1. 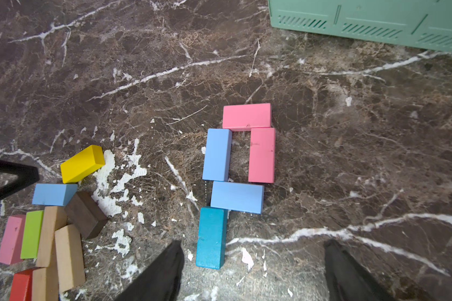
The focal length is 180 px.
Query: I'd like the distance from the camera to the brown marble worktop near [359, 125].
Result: 0.210m
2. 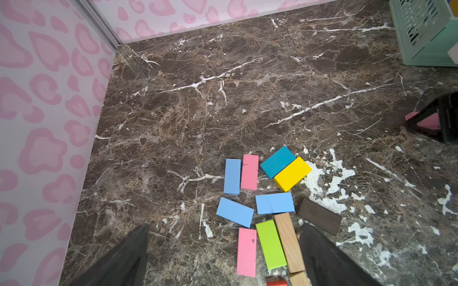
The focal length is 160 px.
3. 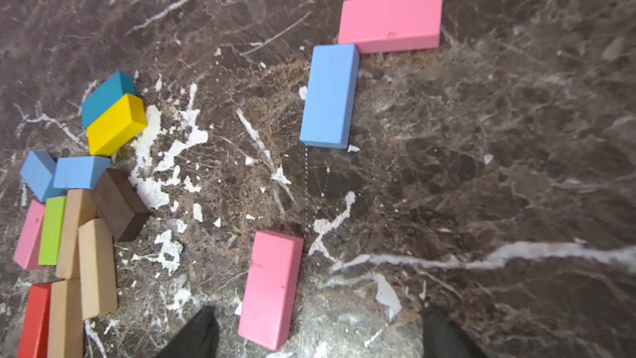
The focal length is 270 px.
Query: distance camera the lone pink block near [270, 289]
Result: 0.168m
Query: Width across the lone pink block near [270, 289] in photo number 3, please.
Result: 0.032m
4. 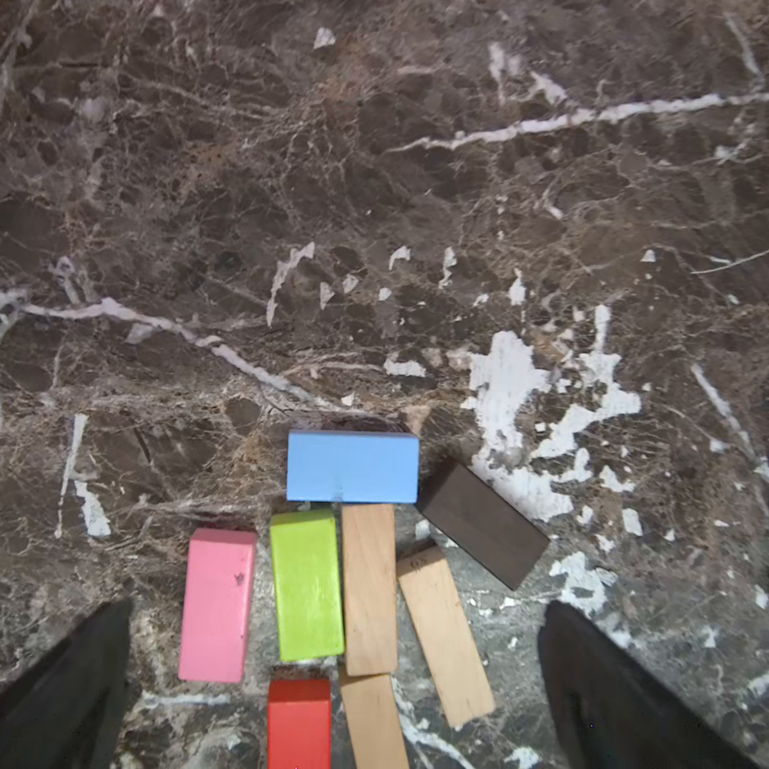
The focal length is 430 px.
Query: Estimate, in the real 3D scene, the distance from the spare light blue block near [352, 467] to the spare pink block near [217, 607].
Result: 0.084m
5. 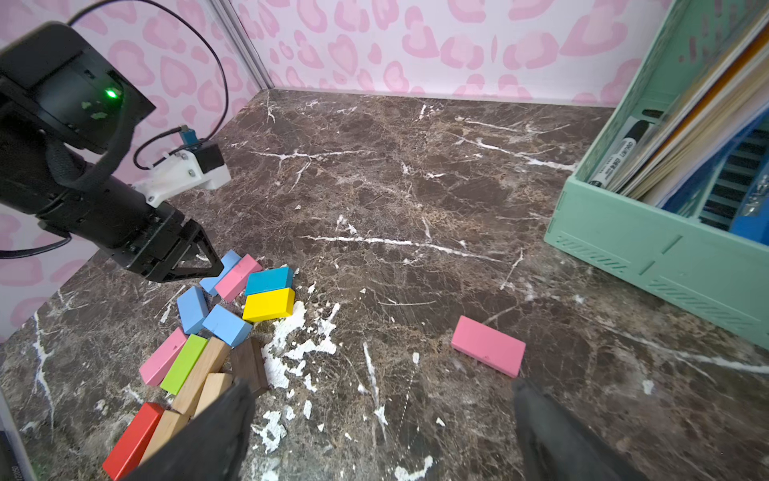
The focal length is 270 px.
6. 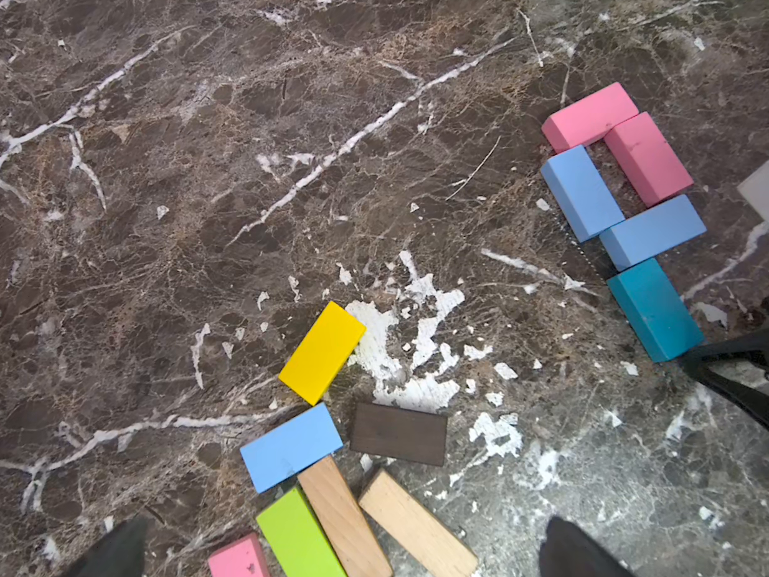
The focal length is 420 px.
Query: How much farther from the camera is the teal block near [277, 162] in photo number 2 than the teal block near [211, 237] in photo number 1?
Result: 0.086m
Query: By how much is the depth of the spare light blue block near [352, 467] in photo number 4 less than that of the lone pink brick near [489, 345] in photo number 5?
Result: 0.053m
